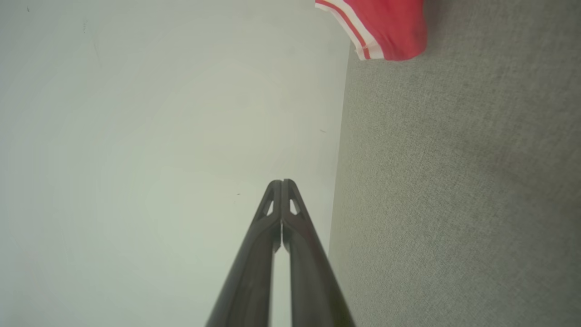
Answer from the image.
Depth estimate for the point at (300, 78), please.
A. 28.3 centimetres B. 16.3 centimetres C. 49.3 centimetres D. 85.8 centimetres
C
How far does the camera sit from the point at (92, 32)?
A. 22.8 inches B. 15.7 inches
B
